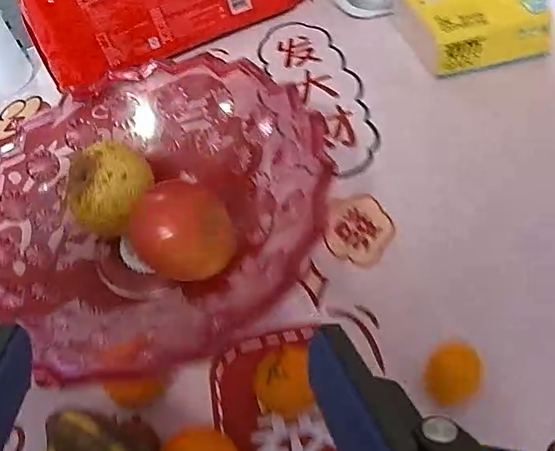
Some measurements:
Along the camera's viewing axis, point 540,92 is 388 mm out.
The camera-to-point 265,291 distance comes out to 253 mm.
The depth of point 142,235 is 301 mm.
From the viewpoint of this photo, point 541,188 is 336 mm away.
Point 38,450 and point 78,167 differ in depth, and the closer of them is point 38,450.
